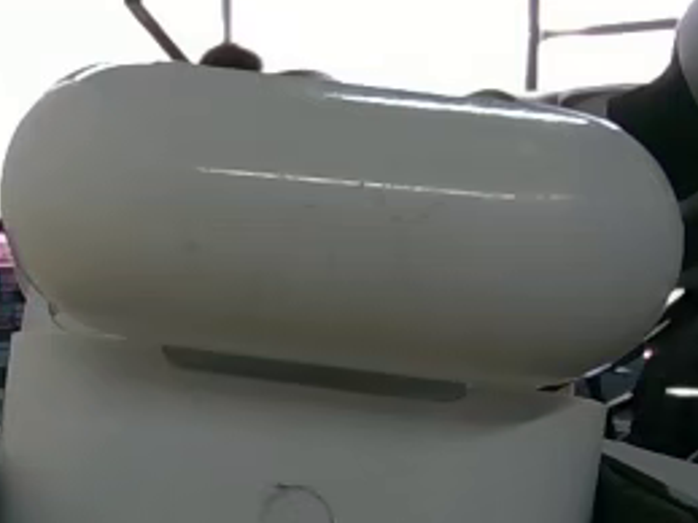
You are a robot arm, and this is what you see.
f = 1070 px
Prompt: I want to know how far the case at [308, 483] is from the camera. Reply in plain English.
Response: The distance from the camera to the case at [308, 483] is 8.2 centimetres.

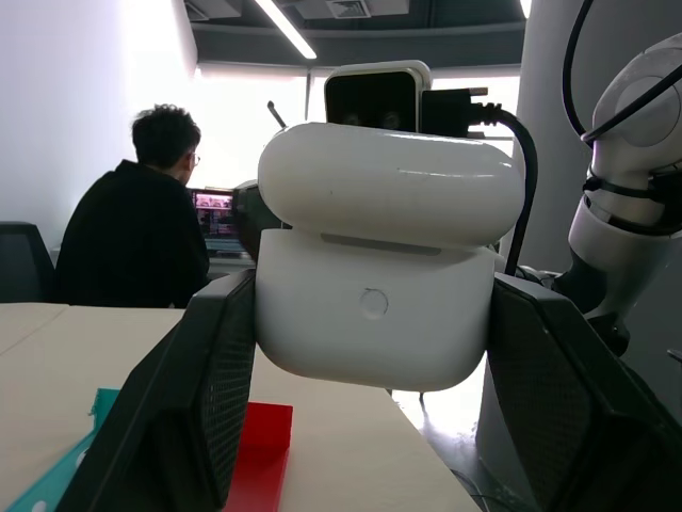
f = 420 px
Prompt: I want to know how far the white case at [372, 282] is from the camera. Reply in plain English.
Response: The distance from the camera to the white case at [372, 282] is 8.7 centimetres.

